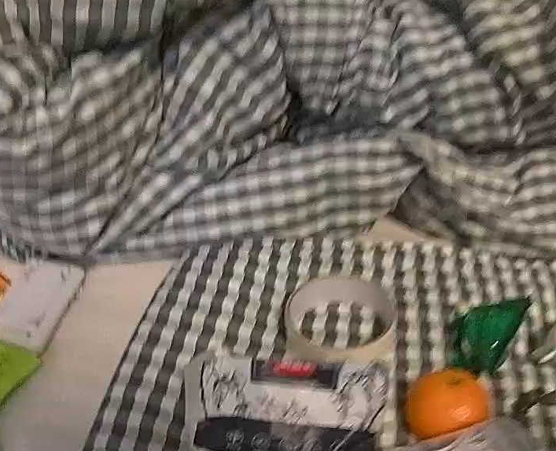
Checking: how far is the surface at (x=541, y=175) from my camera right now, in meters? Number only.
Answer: 0.415
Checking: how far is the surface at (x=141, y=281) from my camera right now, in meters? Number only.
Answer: 0.424
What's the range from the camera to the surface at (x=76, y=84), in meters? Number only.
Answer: 0.312
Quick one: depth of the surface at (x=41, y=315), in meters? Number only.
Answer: 0.378
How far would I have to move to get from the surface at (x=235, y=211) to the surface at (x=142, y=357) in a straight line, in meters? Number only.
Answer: 0.153
